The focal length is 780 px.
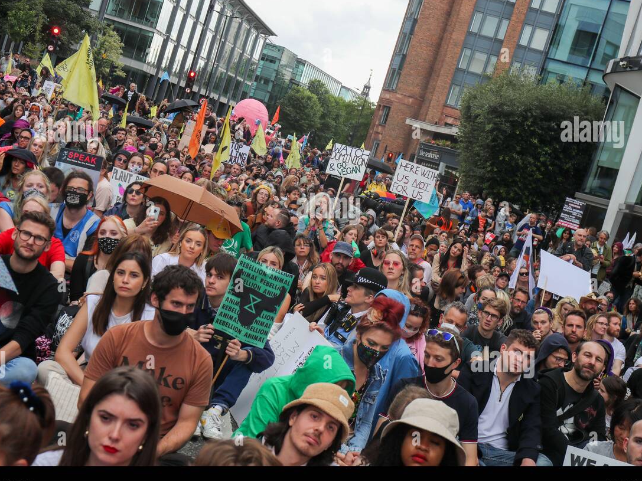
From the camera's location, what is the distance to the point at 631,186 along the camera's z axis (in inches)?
1002

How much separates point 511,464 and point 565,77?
147ft

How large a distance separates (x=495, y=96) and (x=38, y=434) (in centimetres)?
3292

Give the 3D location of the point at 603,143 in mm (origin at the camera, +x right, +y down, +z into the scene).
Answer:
(10450, -3607, 28603)

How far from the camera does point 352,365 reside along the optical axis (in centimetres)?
587

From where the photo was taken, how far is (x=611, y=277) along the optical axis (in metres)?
15.5

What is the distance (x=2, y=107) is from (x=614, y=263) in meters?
13.1

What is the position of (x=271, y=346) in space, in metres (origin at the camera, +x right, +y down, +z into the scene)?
(-0.43, 0.91, 6.71)

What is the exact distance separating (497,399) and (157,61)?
75685 mm

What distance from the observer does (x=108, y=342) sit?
4339mm

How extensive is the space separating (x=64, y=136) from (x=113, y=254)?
7.41 meters

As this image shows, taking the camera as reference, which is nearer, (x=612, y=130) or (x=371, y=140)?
(x=612, y=130)

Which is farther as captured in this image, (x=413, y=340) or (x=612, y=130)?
(x=612, y=130)

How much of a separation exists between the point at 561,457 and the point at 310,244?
454cm

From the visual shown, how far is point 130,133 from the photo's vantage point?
608 inches

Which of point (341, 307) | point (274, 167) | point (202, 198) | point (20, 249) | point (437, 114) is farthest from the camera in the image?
point (437, 114)

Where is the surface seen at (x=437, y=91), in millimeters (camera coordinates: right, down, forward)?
(9176, -11724, 60733)

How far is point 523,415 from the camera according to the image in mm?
6027

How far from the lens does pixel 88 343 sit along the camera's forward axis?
5230mm

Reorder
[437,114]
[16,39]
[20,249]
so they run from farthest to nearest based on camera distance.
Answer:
1. [437,114]
2. [16,39]
3. [20,249]

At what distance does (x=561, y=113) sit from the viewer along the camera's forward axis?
33.7 m

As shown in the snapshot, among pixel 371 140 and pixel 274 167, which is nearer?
pixel 274 167

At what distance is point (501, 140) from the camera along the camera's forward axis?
3306cm
